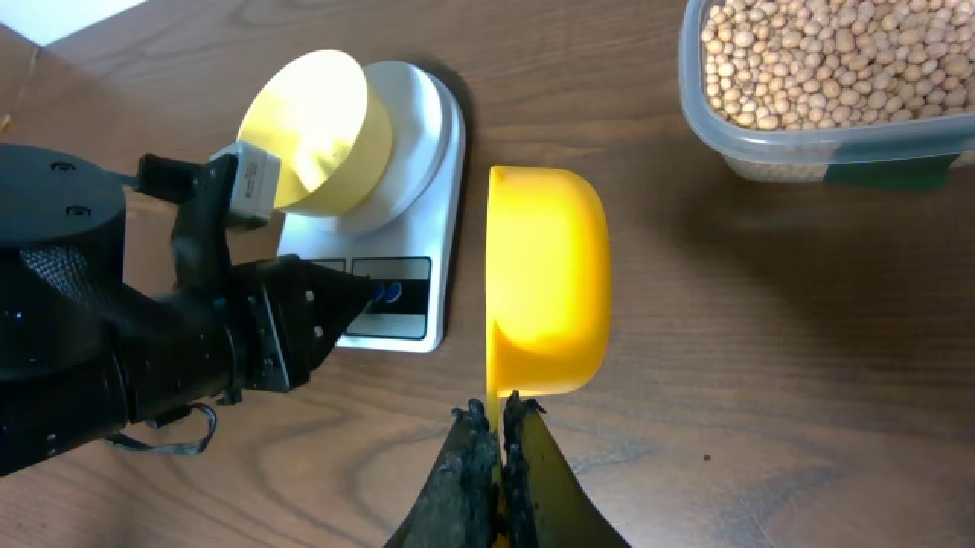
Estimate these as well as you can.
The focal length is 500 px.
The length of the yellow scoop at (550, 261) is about 1.9 inches.
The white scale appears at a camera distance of 13.7 inches.
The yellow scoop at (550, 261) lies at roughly 3.9 inches from the camera.
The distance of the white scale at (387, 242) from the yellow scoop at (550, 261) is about 10.3 inches.
